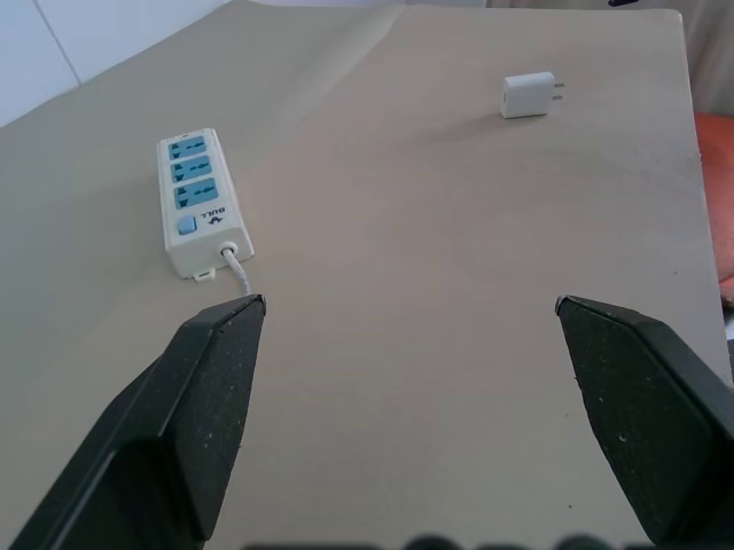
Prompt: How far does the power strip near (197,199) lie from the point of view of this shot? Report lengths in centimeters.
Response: 33.4 centimeters

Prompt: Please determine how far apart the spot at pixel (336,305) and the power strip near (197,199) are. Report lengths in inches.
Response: 5.3 inches

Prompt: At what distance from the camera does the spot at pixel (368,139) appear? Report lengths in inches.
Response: 17.3 inches

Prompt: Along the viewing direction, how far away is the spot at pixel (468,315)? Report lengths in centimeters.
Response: 27.7 centimeters

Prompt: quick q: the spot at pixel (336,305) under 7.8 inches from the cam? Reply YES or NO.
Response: NO

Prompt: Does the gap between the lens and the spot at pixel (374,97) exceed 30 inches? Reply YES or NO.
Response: NO

